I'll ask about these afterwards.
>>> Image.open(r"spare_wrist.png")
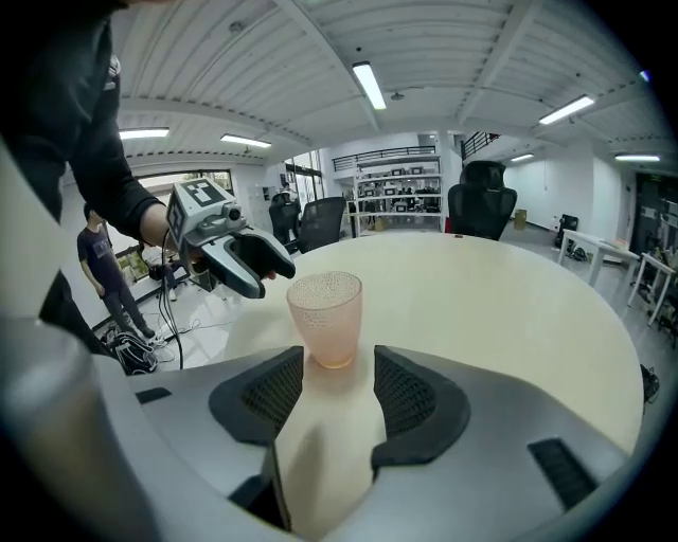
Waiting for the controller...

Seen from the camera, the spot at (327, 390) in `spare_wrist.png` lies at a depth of 150 millimeters.
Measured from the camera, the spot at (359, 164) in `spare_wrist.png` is 3387 millimeters away.
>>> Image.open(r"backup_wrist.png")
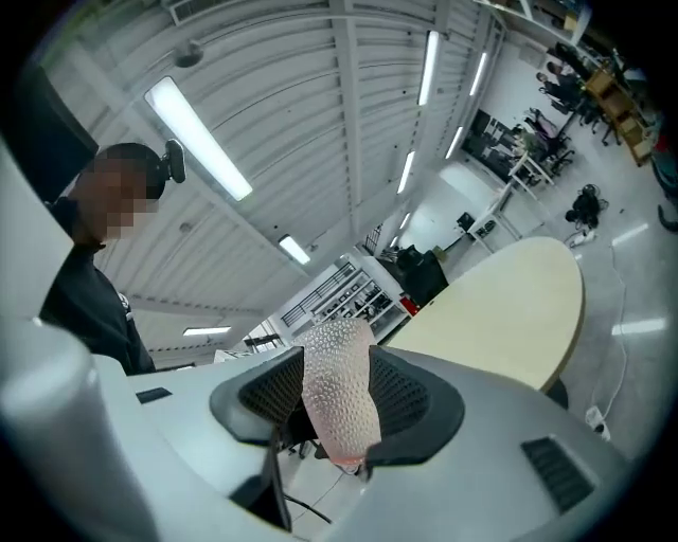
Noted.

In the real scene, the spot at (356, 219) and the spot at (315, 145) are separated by 2333 millimeters, point to point.
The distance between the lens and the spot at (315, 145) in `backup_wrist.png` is 1897 millimeters.
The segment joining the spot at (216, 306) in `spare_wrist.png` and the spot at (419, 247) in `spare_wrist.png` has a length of 2688 millimeters.
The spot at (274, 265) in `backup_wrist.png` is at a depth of 3420 millimeters.
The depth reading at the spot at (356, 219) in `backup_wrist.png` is 4038 millimeters.
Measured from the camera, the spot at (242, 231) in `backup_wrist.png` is 2180 millimeters away.
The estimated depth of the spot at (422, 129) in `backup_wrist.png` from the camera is 2654 millimeters.
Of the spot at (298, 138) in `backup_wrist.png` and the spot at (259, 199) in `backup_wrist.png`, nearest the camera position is the spot at (298, 138) in `backup_wrist.png`.
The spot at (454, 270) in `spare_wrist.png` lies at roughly 376 millimeters from the camera.
